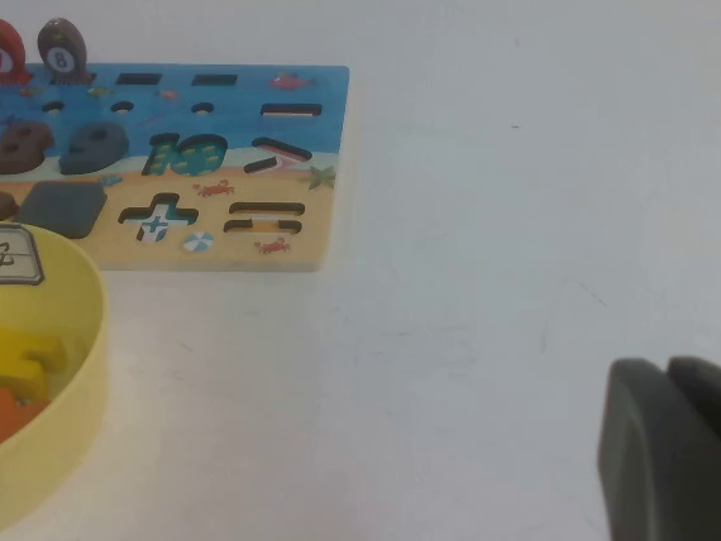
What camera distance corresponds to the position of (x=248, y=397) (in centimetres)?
28.0

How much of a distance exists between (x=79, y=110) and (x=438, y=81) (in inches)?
8.06

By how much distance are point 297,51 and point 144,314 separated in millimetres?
235

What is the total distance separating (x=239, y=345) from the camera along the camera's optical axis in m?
0.299

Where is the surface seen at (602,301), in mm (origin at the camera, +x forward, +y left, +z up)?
(309, -98, -13)

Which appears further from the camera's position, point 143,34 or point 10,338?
point 143,34

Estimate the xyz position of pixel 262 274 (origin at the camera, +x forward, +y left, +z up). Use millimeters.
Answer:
(330, 42, -2)

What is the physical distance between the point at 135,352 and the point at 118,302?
0.104ft

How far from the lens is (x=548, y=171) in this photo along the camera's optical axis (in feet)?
1.238

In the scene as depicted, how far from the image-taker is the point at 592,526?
0.237 metres

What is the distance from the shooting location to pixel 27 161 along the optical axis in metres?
0.385

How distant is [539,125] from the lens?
0.408m

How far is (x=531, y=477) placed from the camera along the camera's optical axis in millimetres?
251

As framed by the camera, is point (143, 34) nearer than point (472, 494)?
No

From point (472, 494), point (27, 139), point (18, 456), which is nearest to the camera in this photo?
point (18, 456)

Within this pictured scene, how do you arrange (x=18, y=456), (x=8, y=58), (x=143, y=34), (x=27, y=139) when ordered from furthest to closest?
(x=143, y=34) → (x=8, y=58) → (x=27, y=139) → (x=18, y=456)

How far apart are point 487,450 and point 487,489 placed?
15 millimetres

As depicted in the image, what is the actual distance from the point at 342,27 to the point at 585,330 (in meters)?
0.296

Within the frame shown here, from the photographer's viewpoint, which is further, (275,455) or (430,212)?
(430,212)

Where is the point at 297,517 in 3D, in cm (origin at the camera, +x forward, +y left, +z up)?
(24.3, 2.0, -7.8)

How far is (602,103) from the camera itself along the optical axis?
42.4 centimetres

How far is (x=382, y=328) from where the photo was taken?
303mm

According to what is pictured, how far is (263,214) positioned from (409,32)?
0.206m
